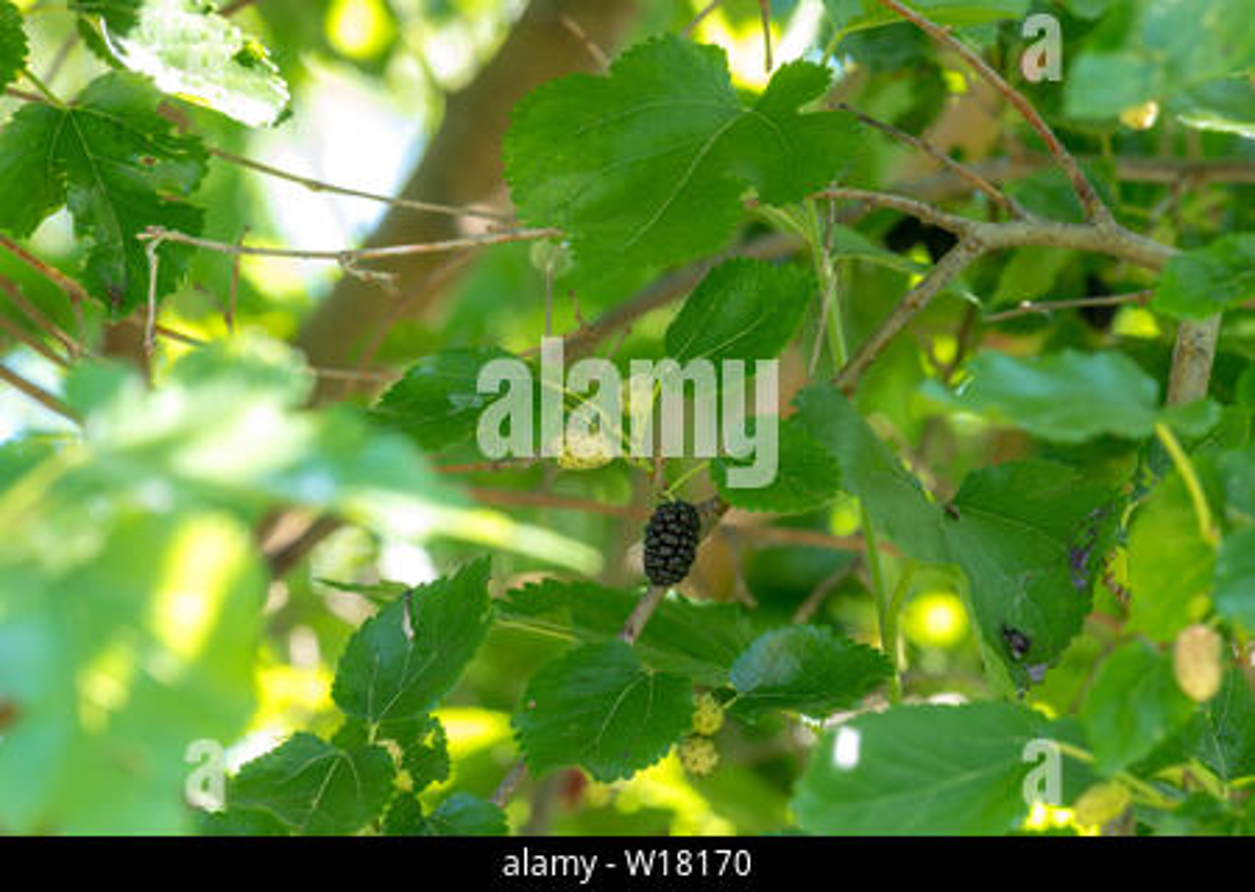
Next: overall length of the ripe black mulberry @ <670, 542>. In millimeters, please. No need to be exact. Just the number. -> 21
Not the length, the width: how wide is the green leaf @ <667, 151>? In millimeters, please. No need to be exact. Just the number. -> 57
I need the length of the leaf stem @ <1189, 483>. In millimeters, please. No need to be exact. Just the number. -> 27
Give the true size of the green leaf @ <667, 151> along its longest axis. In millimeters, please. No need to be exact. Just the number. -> 91
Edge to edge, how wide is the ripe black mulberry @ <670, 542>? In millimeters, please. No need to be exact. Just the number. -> 13
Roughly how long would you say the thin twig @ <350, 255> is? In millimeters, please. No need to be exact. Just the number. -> 109
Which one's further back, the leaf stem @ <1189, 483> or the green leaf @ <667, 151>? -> green leaf
